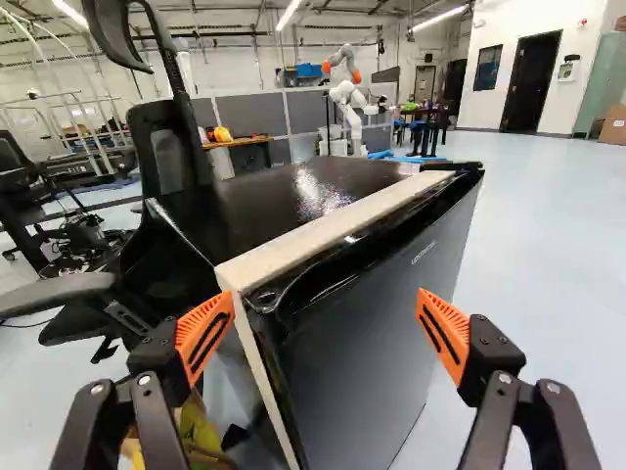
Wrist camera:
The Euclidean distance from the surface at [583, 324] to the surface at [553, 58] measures 633.0 centimetres.
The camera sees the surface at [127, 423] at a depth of 10.6 centimetres.
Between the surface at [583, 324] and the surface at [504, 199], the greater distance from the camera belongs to the surface at [504, 199].
